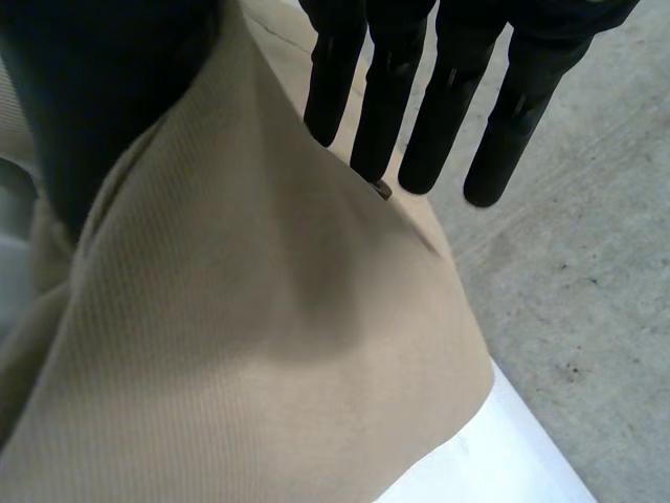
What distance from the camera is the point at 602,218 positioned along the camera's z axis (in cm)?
54.3

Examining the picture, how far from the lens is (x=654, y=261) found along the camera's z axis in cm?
50.7

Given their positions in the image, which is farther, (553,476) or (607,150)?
(607,150)

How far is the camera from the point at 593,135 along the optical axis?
567 millimetres

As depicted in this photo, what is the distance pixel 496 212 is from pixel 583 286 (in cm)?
15.4

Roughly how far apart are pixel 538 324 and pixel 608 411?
0.13m

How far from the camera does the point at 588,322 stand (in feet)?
1.74

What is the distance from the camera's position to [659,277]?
0.50 metres

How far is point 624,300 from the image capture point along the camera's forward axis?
515 millimetres

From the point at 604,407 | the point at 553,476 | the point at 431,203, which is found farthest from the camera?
the point at 431,203

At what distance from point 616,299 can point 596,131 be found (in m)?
0.23

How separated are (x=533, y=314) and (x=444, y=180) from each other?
9.55 inches

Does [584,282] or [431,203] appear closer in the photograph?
[584,282]

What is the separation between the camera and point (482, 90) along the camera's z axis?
65.7 centimetres

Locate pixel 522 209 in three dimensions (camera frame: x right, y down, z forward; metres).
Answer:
(0.278, -0.056, 0.596)

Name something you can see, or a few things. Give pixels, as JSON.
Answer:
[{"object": "tan cloth", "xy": [262, 347]}]

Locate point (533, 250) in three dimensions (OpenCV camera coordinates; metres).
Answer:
(0.284, 0.004, 0.578)

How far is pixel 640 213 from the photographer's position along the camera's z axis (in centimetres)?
52.4
